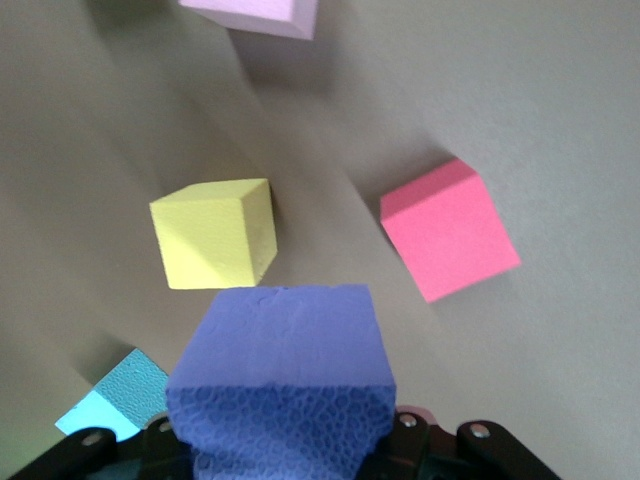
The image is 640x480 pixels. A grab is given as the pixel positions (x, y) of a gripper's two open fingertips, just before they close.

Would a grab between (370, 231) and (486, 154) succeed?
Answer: Yes

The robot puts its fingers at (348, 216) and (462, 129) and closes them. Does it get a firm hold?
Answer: No

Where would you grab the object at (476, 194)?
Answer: [[386, 253], [504, 197]]

